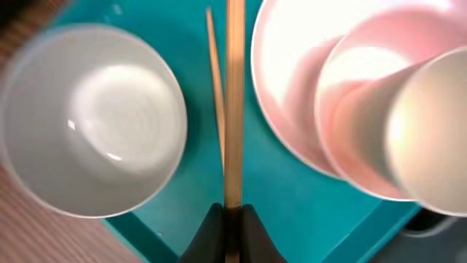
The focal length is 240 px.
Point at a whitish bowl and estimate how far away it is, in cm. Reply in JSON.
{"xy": [92, 120], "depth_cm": 19.0}
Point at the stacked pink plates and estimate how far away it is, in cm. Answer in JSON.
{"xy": [292, 95], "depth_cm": 18.7}
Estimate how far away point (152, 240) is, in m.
0.195
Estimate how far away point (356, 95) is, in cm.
16.2
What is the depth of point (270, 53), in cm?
18.3
